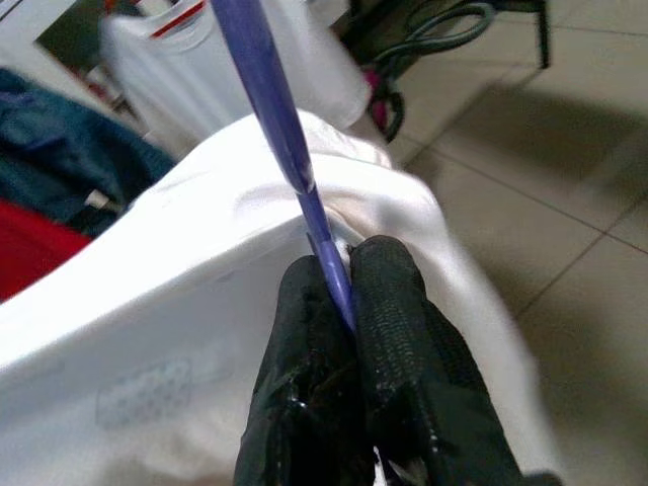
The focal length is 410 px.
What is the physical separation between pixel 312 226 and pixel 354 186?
3.6 centimetres

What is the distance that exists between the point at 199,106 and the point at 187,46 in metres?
0.090

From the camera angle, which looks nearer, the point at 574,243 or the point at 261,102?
the point at 261,102

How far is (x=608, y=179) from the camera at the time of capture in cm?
91.6

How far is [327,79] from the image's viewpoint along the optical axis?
57.8 centimetres

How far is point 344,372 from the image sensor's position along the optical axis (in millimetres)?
63

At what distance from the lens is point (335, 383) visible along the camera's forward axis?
0.198ft

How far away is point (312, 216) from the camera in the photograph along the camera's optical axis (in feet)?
0.259

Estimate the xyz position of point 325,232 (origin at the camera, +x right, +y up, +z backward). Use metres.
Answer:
(0.000, 0.001, -0.081)

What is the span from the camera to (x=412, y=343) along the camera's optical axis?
0.195 ft

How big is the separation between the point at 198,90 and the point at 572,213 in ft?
2.648

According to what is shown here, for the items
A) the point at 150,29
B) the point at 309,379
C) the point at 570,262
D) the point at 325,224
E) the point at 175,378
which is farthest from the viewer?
the point at 570,262

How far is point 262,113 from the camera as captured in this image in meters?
0.067

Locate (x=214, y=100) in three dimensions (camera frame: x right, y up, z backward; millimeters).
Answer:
(-171, 211, -626)

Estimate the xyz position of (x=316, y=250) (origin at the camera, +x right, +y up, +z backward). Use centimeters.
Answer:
(-0.2, -0.2, -8.2)

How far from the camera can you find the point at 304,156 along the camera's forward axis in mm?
71

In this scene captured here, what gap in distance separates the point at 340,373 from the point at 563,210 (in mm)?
1002

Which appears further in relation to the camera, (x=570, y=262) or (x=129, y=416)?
(x=570, y=262)

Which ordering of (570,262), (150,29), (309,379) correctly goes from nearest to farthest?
(309,379)
(150,29)
(570,262)

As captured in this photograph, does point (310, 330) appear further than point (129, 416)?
No

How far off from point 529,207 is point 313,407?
3.298 ft

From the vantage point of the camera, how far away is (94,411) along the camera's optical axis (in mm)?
151
